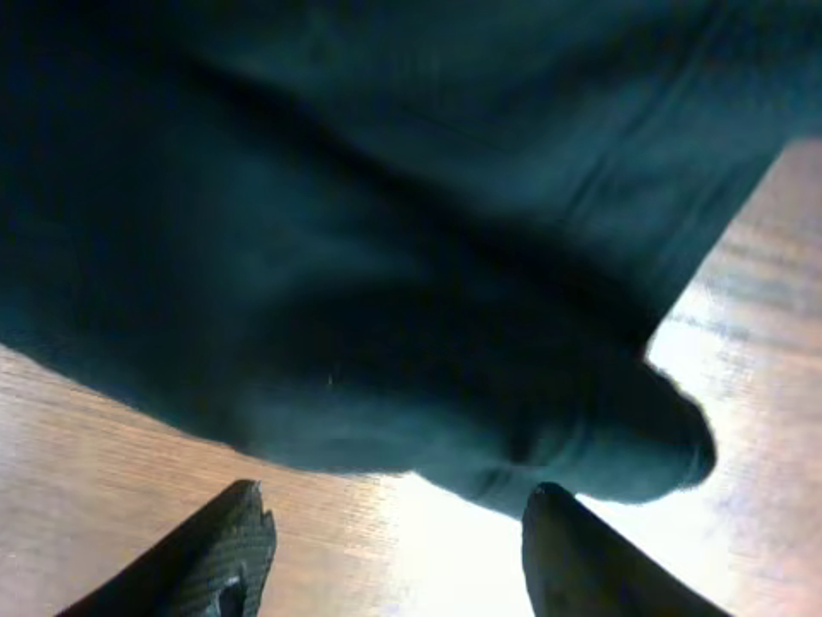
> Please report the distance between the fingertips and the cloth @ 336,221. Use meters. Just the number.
0.058
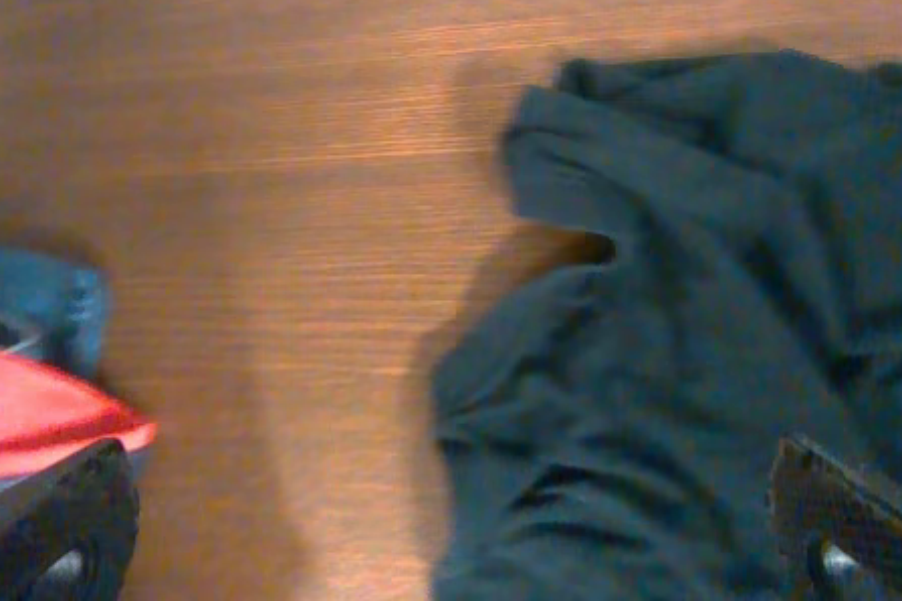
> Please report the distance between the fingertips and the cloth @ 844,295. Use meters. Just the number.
0.223
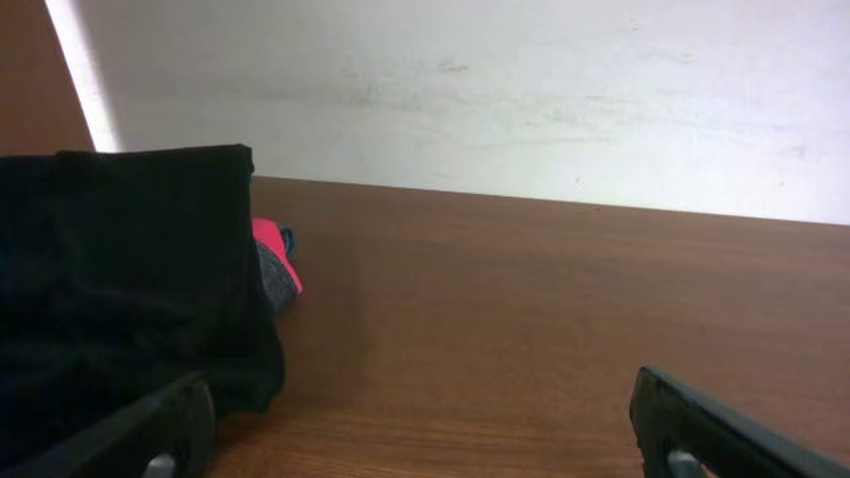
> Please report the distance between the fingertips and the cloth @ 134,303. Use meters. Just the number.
0.203
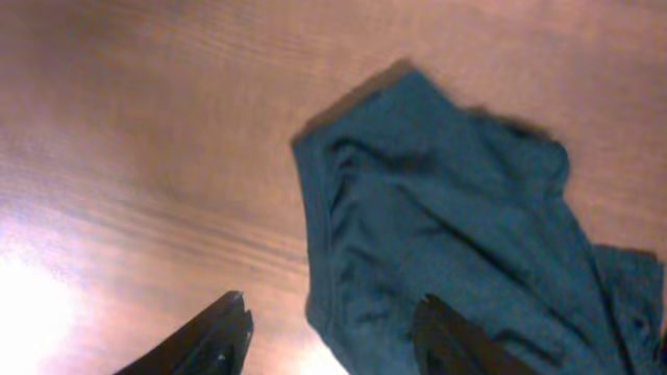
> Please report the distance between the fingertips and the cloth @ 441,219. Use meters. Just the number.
0.232
